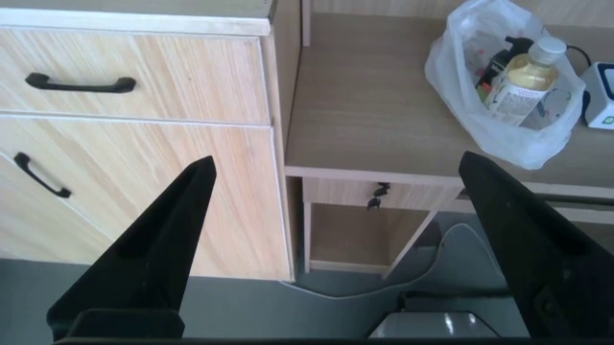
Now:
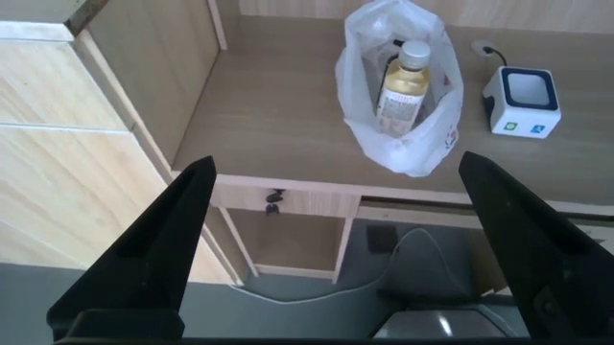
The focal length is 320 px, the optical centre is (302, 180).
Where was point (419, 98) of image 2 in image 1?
[543, 93]
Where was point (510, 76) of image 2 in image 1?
[606, 71]
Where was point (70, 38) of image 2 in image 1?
[266, 33]
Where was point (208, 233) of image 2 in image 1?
[288, 229]
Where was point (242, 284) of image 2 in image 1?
[294, 279]
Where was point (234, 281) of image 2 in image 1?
[290, 276]
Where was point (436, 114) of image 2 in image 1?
[572, 107]
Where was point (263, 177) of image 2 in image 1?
[378, 171]
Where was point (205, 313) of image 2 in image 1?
[259, 310]
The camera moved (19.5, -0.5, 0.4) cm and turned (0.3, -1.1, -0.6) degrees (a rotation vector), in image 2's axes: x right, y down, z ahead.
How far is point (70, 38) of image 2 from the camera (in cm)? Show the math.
Same point in image 1: (266, 33)
Lens distortion: small
Without the rotation = (266, 33) rotated by (-0.3, 1.1, 0.6) degrees = (274, 35)
Shift in x = 274 - 70 = 204 px
Pixels from centre = 274 - 302 = -28 px
Depth = (focal length * move right - pixels from centre * move ahead) / shift = (320 * 19.5 - (-28) * 0.4) / 204 = (6240 - (-11.2)) / 204 = 6251.2 / 204 = 30.6 cm
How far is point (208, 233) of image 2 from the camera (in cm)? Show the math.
Same point in image 1: (288, 229)
Lens distortion: small
Without the rotation = (288, 229) rotated by (-0.3, 1.1, 0.6) degrees = (294, 231)
Shift in x = 294 - 208 = 86 px
Pixels from centre = 294 - 302 = -8 px
Depth = (focal length * move right - pixels from centre * move ahead) / shift = (320 * 19.5 - (-8) * 0.4) / 86 = (6240 - (-3.2)) / 86 = 6243.2 / 86 = 72.6 cm
